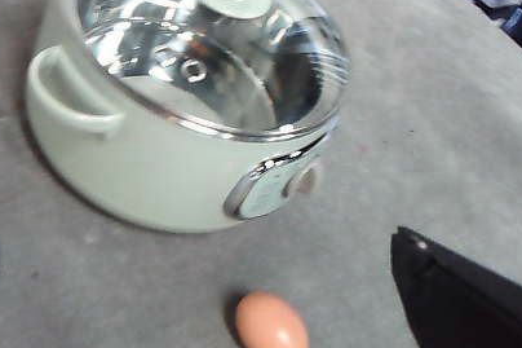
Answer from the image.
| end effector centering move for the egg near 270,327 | 0.05 m to the right / 0.20 m down |
